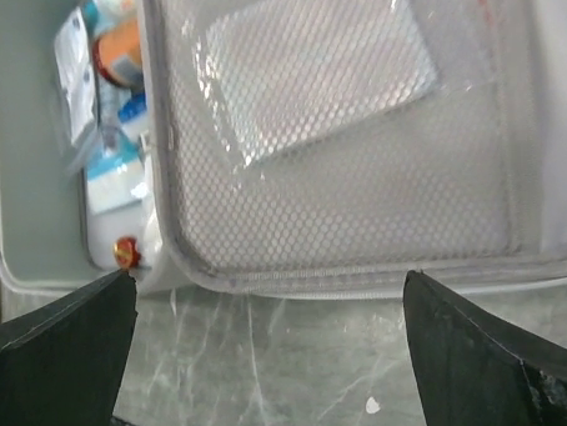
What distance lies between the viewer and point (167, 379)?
389 millimetres

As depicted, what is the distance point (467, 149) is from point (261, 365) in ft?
0.665

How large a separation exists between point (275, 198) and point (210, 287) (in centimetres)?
5.1

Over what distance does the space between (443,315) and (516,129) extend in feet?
0.373

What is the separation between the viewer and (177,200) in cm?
23.5

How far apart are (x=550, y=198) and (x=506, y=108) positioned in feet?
0.130

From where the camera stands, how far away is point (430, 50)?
19.7 cm

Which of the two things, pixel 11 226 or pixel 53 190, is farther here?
pixel 53 190

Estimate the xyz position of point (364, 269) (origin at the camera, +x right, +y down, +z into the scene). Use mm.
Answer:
(35, 24, 210)

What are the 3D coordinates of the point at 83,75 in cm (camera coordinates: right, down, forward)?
(-16.1, -11.0, 39.4)

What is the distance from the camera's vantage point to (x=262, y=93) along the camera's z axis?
0.712 ft

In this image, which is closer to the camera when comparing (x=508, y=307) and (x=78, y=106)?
(x=508, y=307)

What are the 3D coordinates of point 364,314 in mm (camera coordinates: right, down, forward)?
(45, 57, 276)

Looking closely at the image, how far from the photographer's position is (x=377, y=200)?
0.207 metres

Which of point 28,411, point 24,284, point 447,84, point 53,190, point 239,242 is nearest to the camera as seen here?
point 28,411

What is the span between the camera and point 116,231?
0.409 metres

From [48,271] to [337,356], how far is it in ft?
0.821

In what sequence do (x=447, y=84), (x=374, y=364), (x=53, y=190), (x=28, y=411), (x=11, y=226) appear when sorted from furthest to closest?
(x=53, y=190), (x=11, y=226), (x=374, y=364), (x=447, y=84), (x=28, y=411)

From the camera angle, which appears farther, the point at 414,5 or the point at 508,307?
the point at 508,307

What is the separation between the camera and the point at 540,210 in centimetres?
19.4

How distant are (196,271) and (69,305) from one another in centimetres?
11.9

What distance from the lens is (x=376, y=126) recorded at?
205 millimetres

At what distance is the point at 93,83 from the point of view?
383 millimetres
